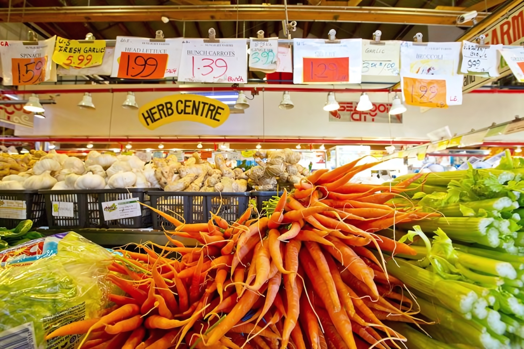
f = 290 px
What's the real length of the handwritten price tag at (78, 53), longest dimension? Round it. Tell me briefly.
Looks like 0.2 meters.
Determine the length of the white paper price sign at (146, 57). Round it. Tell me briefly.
Estimated 0.3 meters.
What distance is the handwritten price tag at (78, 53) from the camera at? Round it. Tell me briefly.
1.3 meters from the camera.
